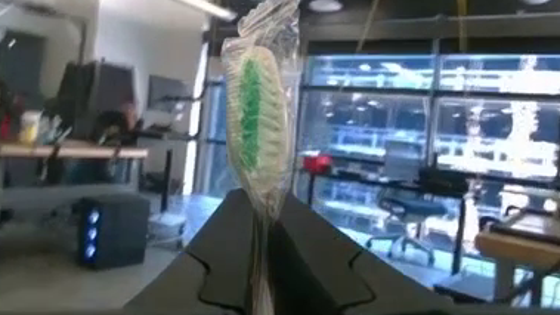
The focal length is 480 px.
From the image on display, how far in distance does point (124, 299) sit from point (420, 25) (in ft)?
11.104

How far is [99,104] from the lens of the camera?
3.527 m

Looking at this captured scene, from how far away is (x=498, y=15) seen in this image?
4087 mm

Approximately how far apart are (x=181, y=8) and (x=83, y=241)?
2842 millimetres

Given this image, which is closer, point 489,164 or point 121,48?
point 489,164

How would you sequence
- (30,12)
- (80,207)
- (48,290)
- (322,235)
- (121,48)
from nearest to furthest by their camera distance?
(322,235) < (48,290) < (80,207) < (30,12) < (121,48)

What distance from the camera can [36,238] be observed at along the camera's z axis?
3435mm

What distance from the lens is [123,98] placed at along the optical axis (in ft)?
12.090

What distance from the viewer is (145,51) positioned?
474.7 cm

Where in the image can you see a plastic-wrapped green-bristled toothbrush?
[257, 130]

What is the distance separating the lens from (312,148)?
15.926 ft

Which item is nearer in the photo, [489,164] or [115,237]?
[115,237]

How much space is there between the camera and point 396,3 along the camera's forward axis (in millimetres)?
4550

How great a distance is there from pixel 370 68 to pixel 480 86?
0.973m

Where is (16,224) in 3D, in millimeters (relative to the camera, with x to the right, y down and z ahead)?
(-1920, 493, 3320)

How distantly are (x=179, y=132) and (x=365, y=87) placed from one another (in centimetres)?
181.3

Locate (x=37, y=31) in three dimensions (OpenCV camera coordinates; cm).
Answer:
(-221.9, -114.8, 407.0)

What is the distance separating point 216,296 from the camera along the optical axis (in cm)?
6.2
